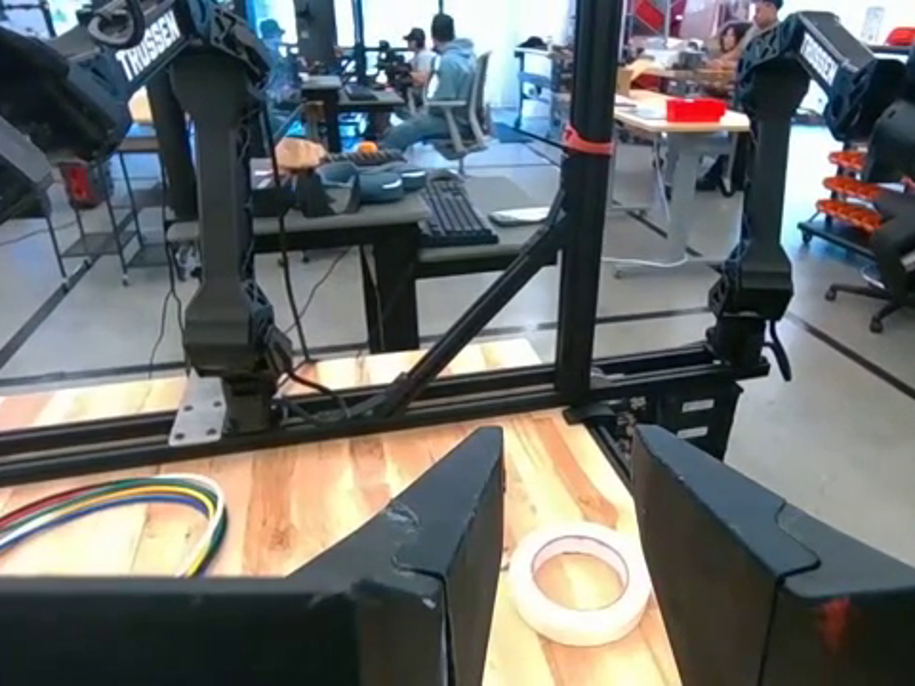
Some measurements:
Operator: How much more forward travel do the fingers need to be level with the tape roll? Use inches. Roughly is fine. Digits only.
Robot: 10
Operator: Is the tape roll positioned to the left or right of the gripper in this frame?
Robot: right
